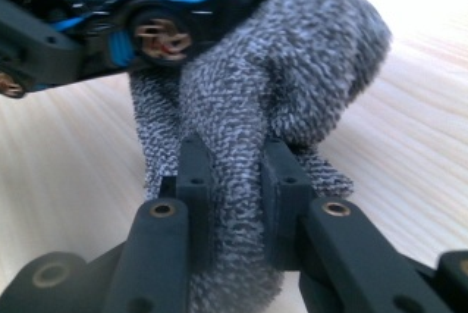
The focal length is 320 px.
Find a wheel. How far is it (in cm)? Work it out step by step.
Location: (165, 36)
Edges: (164, 11), (164, 65)
Apparent span = 65 - 11 = 54 px
True span ~ 1.7 cm
Depth = focal length * true span / apparent span = 320 * 1.7 / 54 = 10.1 cm
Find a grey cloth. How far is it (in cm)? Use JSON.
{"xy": [272, 85], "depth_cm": 9.0}
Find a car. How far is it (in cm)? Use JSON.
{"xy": [144, 13], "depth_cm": 9.9}
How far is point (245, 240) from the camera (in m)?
0.080
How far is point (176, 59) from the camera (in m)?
0.095
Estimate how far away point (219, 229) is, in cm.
8.2
